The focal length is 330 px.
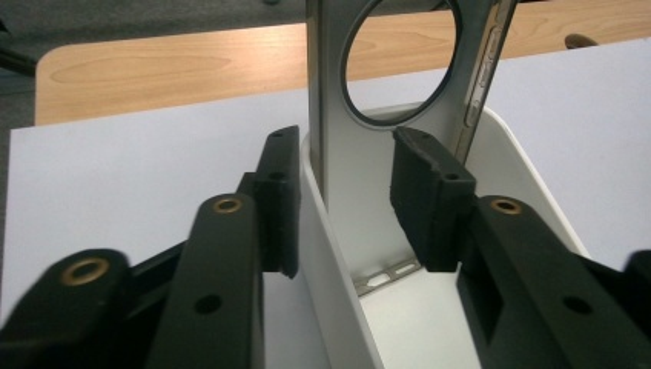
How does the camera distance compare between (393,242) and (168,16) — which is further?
(168,16)

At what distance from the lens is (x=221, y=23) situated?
1.167 m

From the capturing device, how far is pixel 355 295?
0.103m

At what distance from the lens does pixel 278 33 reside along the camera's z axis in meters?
0.319

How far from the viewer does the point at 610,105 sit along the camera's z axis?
12.48 inches

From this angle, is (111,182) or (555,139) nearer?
(111,182)

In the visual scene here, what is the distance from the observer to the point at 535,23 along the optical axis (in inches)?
15.53

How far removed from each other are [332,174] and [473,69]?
73 millimetres

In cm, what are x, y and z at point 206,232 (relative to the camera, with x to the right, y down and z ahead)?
(-2.5, 1.0, 7.1)

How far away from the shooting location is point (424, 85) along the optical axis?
288mm

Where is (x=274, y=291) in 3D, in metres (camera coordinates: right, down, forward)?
(-0.030, 0.061, 0.191)

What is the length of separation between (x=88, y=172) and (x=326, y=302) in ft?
0.557

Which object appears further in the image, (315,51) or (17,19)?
(17,19)

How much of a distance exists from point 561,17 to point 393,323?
1.445 feet

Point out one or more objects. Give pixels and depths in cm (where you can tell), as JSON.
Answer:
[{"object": "bin wall", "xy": [333, 300]}, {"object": "phone case", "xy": [327, 93], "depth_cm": 11.2}]

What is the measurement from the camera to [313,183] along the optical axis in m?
0.120

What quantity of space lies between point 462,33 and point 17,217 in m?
0.246

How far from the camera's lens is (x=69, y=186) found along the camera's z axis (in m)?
0.199
